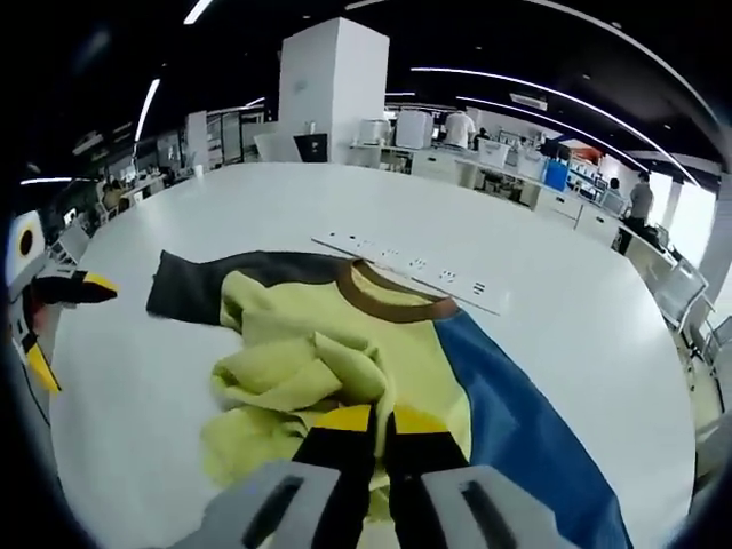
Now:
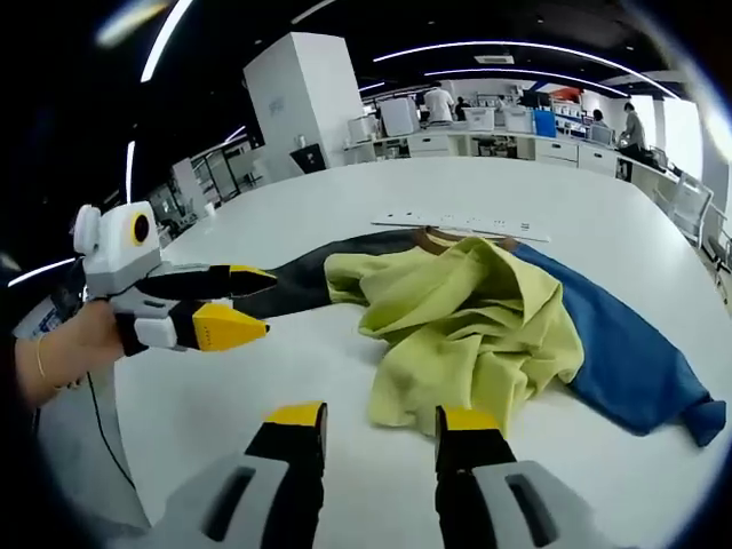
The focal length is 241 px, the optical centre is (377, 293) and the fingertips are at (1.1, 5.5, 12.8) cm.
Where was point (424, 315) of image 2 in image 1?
[261, 401]
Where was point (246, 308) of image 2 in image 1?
[157, 299]
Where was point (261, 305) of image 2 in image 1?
[169, 302]
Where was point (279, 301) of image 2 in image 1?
[183, 303]
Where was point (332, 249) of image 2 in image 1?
[249, 260]
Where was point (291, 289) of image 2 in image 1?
[196, 294]
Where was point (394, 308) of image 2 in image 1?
[242, 376]
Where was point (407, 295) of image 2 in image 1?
[259, 369]
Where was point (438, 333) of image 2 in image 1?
[275, 418]
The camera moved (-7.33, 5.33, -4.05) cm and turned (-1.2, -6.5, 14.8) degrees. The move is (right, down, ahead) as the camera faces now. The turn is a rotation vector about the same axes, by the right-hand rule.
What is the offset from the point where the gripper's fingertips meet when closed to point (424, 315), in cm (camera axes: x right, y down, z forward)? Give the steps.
Match in image 1: (261, 401)
Lens distortion: too large to triangulate
Depth by eye ≈ 16.8 cm
Right of the camera = (x - centre x) · depth / focal length = (424 - 377) · 16.8 / 241 = 3.3 cm
Down from the camera = (y - centre y) · depth / focal length = (315 - 293) · 16.8 / 241 = 1.5 cm
Offset = (right, down, depth) - fingertips = (3.3, 1.5, 16.8) - (1.1, 5.5, 12.8) = (2.2, -4.0, 4.0) cm
Would the fingertips close on that exact spot? no
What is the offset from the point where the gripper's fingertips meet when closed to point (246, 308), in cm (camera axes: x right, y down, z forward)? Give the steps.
Match in image 1: (157, 299)
Lens distortion: too large to triangulate
Depth by eye ≈ 28.9 cm
Right of the camera ≈ -17.6 cm
Down from the camera ≈ 1.9 cm
Offset = (right, down, depth) - fingertips = (-17.6, 1.9, 28.9) - (1.1, 5.5, 12.8) = (-18.7, -3.6, 16.1) cm
Would the fingertips close on that exact spot? no
